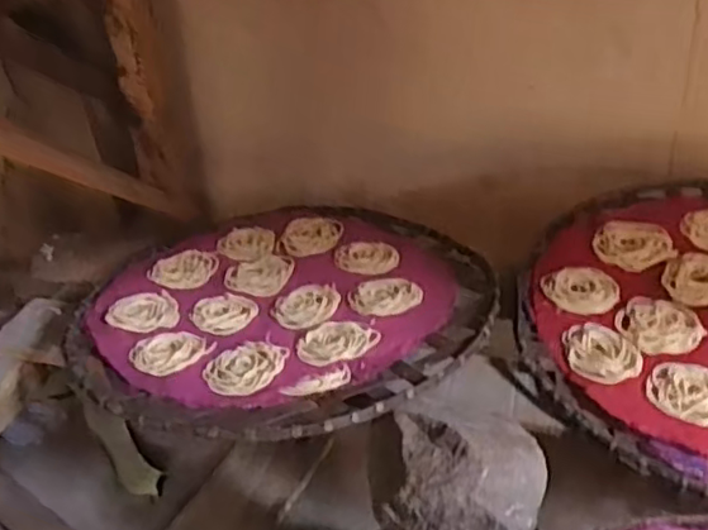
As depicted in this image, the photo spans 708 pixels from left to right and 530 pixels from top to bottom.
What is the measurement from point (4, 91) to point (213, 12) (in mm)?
412

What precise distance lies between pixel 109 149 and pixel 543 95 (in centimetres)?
64.3

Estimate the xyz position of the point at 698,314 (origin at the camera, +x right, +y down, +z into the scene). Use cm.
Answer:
(32.9, 4.7, 74.1)

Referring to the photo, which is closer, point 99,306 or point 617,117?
point 99,306

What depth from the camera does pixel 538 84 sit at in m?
1.032

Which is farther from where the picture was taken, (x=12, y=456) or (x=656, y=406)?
(x=12, y=456)

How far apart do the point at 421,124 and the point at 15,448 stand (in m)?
0.836

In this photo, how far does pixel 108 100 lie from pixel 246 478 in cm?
58.9

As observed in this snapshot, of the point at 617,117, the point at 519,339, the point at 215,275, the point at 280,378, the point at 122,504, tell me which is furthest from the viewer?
the point at 122,504

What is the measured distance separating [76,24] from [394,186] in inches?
19.93

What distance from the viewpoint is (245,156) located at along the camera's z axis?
1.234 m

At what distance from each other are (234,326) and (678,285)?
0.440 m

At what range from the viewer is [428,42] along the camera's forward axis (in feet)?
3.541

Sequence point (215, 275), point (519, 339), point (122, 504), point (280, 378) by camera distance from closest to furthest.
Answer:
point (280, 378), point (519, 339), point (215, 275), point (122, 504)

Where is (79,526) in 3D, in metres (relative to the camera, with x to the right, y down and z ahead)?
(-0.420, 0.401, 1.180)

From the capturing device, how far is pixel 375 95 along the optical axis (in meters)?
1.157

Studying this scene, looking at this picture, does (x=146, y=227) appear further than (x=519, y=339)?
Yes

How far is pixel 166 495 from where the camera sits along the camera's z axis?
45.43 inches

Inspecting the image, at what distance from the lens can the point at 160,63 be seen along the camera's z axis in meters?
1.009

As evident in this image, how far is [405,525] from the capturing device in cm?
60.0

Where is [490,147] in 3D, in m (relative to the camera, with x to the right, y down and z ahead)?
(0.196, -0.169, 1.109)

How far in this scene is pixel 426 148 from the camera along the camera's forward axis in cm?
115.5

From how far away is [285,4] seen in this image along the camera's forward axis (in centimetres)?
110.1
